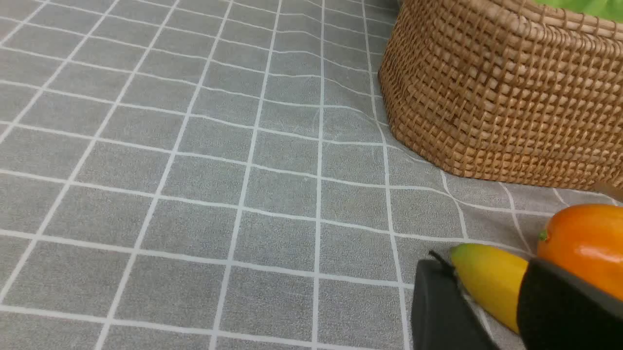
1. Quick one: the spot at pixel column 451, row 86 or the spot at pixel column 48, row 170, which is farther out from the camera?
the spot at pixel column 451, row 86
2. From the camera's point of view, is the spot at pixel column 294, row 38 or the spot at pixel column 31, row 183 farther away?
the spot at pixel column 294, row 38
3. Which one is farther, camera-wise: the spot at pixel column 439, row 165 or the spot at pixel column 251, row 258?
the spot at pixel column 439, row 165
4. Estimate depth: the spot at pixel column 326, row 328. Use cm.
about 22.0 cm
